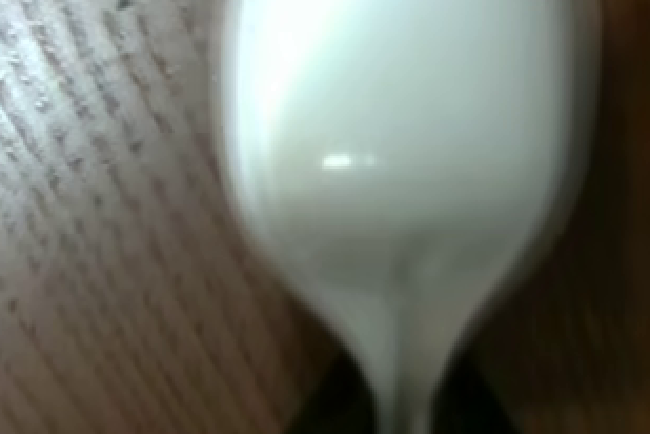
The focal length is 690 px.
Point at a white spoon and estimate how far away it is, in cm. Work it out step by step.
Pixel: (411, 53)
Edges: (222, 133), (584, 147)
Span in the image = sqrt((584 - 222)^2 + (147 - 133)^2) = 362 px
True span ≈ 4.4 cm
Distance from the camera = focal length * true span / span in the image = 690 * 4.4 / 362 = 8.4 cm
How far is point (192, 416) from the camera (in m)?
0.10
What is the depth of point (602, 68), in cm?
8.1
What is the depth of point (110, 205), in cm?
8.4
